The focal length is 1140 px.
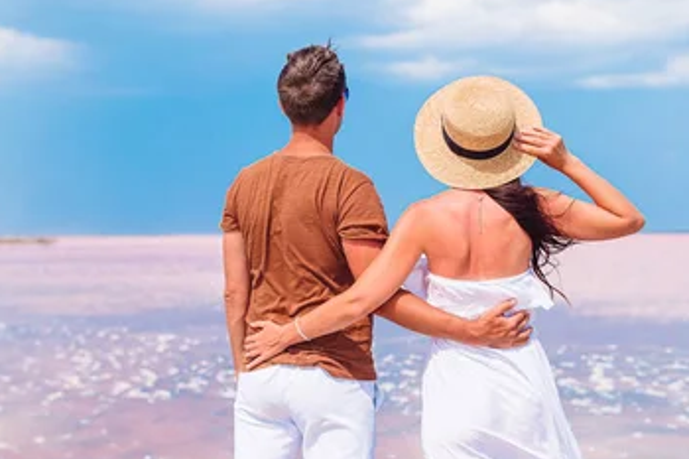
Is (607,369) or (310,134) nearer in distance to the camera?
(310,134)

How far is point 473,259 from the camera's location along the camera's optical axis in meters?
3.30

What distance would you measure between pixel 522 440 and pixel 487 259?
55 cm

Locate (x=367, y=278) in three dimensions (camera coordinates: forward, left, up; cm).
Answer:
(328, -7, -14)

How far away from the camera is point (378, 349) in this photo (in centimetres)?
1302

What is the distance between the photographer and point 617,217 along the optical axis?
3371mm

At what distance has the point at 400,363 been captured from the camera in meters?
11.7

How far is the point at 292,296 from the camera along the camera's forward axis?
3.52 m

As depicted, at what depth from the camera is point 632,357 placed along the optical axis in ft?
40.1

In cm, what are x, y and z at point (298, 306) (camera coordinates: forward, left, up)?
(351, 14, -24)

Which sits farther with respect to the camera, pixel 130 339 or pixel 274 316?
pixel 130 339

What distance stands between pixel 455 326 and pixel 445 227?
0.94 ft

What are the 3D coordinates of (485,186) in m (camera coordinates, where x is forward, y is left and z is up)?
(3.28, -0.40, 0.12)

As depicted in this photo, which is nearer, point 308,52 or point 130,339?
point 308,52

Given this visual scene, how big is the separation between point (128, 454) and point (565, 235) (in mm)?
4795

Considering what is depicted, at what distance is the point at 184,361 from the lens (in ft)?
39.1

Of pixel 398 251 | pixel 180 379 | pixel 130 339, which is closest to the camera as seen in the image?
pixel 398 251

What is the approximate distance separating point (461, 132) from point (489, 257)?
0.37 m

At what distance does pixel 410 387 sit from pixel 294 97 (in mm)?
6855

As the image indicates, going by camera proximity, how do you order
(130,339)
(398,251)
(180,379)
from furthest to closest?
(130,339) → (180,379) → (398,251)

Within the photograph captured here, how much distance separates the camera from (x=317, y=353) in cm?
348

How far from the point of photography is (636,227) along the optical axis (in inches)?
136

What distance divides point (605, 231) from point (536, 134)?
0.35 m
